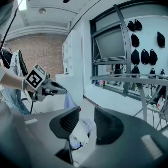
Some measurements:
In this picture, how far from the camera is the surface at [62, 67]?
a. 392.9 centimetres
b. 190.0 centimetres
b
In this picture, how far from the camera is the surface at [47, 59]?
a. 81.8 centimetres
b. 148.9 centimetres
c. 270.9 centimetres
b
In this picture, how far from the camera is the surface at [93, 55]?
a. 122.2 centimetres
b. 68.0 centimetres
a
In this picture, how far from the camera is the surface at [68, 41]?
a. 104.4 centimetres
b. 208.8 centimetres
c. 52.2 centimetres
a
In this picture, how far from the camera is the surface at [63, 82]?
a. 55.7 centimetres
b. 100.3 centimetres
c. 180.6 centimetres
b
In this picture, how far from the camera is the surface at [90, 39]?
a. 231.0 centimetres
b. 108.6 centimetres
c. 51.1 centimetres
b
